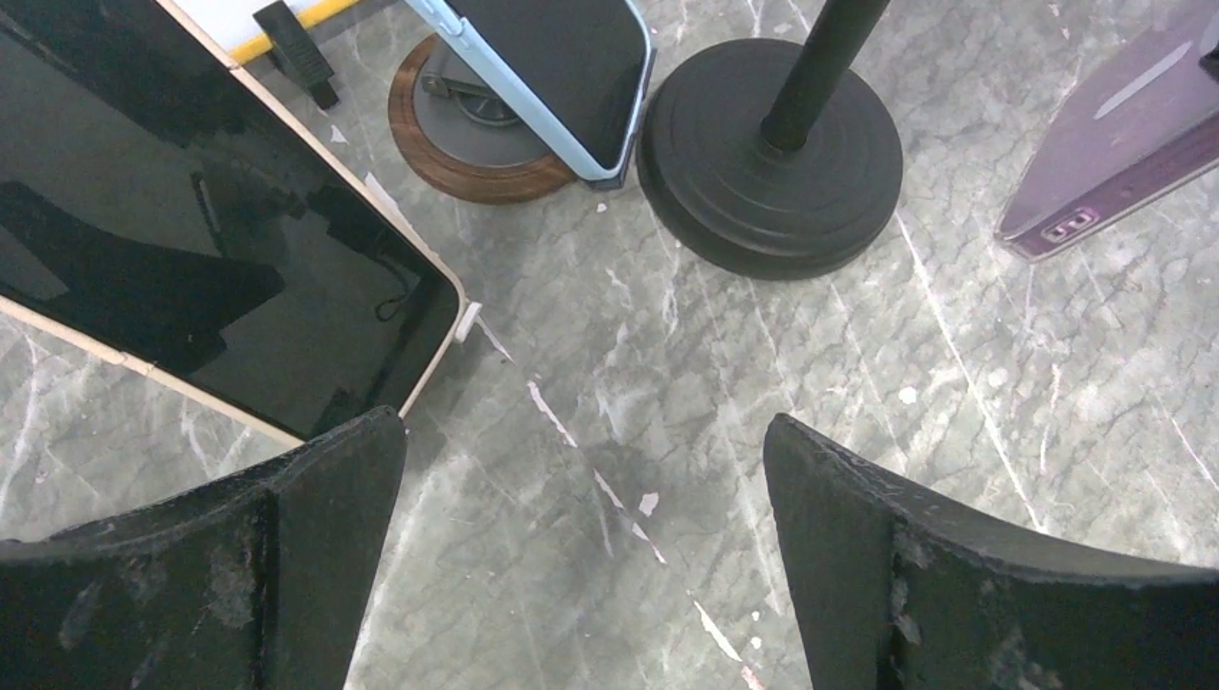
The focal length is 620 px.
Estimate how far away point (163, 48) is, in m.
0.139
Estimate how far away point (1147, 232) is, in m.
0.274
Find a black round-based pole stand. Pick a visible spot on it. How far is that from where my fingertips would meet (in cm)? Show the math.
Where the fingertips would meet: at (582, 421), depth ≈ 14.9 cm
Black round-based pole stand: at (768, 137), depth ≈ 24.8 cm
Forward = object depth − fingertip depth = 24.8 − 14.9 = 9.9 cm
Right of the fingertips ≈ 7.0 cm
Down from the fingertips ≈ -10.2 cm
Straight-line distance = √(forward² + right² + down²) = √(9.9² + 7.0² + (-10.2)²) = 15.8 cm
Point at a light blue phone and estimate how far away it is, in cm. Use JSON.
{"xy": [561, 53], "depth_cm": 21.5}
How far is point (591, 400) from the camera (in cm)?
23.7
